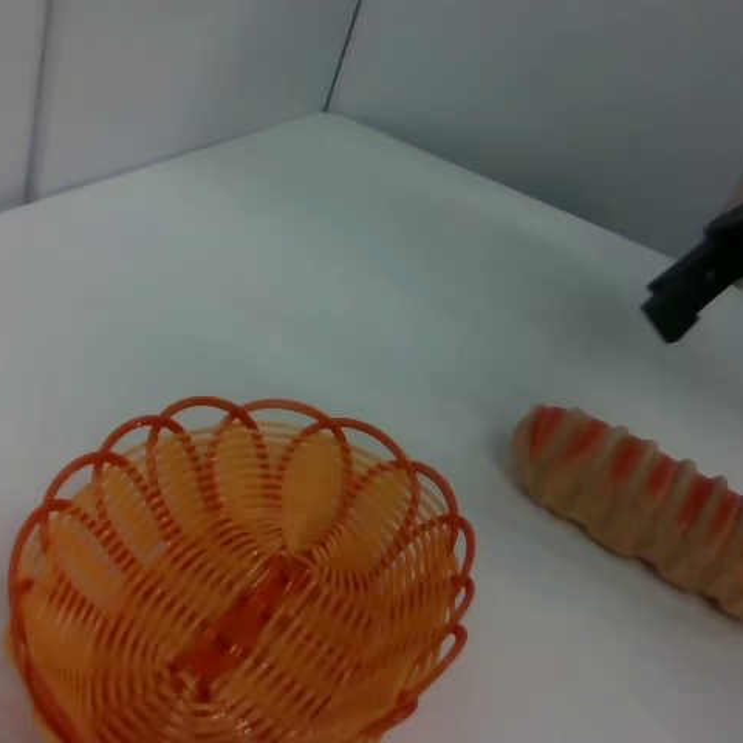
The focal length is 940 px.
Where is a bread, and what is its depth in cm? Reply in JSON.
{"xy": [644, 503], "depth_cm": 40.0}
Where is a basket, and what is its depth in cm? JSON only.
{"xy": [248, 579], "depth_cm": 34.2}
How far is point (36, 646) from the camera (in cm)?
28.0
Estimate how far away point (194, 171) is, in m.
0.678
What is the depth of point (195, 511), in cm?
35.2
